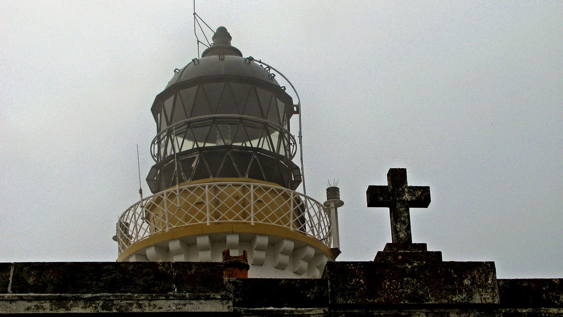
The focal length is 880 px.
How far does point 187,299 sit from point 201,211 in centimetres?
677

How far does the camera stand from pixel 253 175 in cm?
1552

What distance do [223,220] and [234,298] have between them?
262 inches

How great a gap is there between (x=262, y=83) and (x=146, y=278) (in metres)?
9.28

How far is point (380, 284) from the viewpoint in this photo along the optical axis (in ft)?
26.0

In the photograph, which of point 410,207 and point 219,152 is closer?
point 410,207

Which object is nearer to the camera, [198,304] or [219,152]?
[198,304]

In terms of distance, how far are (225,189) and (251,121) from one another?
1.99m

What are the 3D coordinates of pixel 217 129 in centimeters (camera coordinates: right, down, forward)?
(-116, -53, 1595)

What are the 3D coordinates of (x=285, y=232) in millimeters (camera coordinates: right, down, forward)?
(73, 1216, 14398)

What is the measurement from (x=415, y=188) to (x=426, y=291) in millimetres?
1251

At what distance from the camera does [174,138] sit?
16.1m

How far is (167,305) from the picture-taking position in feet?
24.8

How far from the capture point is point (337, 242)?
15188 millimetres

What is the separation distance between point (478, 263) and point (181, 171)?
8355 millimetres

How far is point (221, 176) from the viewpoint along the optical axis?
1523 centimetres

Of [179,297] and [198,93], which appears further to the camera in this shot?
[198,93]

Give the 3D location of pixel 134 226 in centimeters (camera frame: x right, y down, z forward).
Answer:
(-247, 114, 1480)

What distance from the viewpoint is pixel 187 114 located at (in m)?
16.3

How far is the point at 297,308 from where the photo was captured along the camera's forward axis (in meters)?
7.81

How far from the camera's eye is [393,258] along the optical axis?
8195 mm
